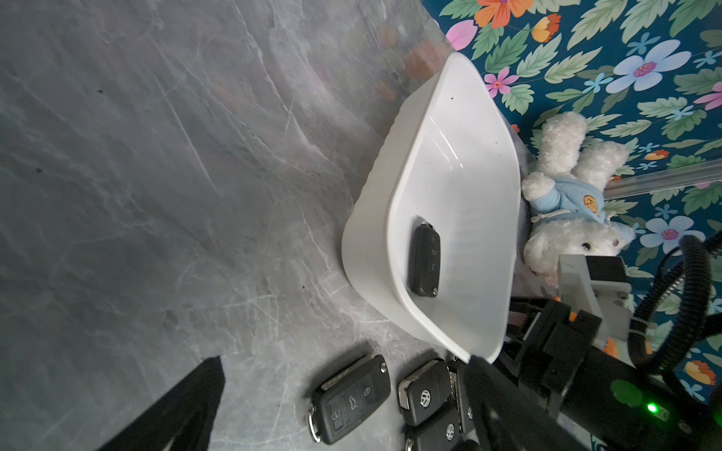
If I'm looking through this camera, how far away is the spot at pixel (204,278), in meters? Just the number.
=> 0.141
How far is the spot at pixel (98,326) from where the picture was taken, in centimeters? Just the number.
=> 11.3
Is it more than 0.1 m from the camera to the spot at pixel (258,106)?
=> yes
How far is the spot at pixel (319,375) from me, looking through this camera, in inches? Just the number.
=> 7.0
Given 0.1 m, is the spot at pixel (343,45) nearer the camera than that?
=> no
